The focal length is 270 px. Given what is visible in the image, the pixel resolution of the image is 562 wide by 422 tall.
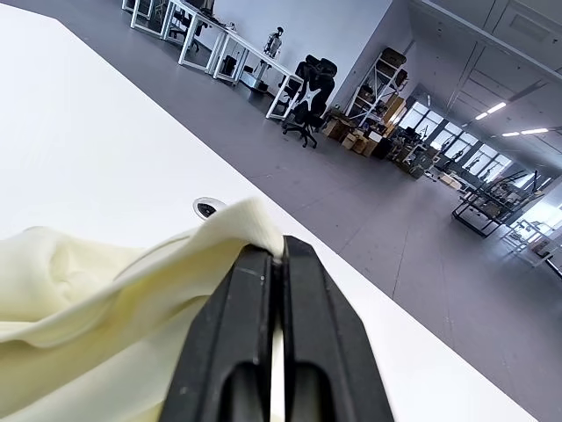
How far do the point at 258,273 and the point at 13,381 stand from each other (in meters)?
0.164

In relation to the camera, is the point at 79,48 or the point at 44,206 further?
the point at 79,48

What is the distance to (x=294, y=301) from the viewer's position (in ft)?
0.214

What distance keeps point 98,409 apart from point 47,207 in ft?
0.802

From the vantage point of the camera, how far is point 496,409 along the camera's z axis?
36.2 cm

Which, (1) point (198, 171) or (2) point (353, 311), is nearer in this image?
(2) point (353, 311)

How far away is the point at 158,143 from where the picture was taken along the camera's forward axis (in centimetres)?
45.9

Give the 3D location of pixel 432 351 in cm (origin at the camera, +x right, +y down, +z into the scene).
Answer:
(22.4, 18.5, 39.5)

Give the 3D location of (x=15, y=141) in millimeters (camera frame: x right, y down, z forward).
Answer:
(-315, -100, 312)

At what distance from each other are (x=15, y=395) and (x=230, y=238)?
15.7cm

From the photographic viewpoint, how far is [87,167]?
0.340 meters

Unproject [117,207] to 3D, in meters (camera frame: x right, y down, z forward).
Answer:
(-0.194, -0.023, 0.317)

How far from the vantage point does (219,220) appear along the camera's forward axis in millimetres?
85

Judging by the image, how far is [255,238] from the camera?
0.269 ft

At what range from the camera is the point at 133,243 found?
287mm

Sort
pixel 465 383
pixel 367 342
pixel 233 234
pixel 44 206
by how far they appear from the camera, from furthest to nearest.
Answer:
1. pixel 465 383
2. pixel 44 206
3. pixel 233 234
4. pixel 367 342

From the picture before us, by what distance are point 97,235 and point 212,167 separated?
252 mm

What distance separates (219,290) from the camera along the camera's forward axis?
0.067m

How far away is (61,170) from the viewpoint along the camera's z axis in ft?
1.037

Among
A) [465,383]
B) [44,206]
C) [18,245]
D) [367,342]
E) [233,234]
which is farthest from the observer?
[465,383]

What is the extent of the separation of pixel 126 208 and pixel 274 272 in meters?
0.308

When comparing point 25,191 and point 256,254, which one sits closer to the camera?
point 256,254
